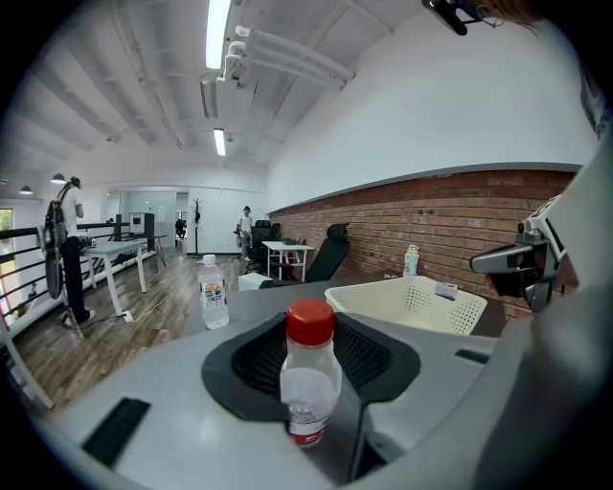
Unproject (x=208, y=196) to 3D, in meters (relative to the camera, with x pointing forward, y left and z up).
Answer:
(3.774, 3.006, 1.406)

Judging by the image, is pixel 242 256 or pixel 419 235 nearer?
pixel 419 235

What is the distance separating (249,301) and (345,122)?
1.801m

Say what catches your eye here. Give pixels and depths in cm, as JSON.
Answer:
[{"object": "cream basket", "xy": [422, 301], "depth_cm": 38.2}, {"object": "red cap", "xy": [310, 322], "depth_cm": 8.5}]

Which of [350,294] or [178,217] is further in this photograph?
[178,217]

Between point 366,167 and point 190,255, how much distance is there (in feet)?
16.096

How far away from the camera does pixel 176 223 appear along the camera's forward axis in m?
3.576

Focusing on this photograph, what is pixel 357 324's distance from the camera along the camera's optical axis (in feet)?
0.256

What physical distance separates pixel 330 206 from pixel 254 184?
3666mm

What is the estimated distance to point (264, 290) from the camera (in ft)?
1.993

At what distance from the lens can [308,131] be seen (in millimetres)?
1989

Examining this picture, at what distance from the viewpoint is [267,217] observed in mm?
4706

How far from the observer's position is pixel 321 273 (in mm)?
1256

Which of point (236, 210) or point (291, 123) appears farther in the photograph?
point (236, 210)

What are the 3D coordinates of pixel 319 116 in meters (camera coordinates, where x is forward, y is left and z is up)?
(1.708, -0.166, 1.848)

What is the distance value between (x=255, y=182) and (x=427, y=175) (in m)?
4.711

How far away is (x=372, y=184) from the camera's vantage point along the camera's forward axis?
1080mm

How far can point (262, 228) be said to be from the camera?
3.209 metres
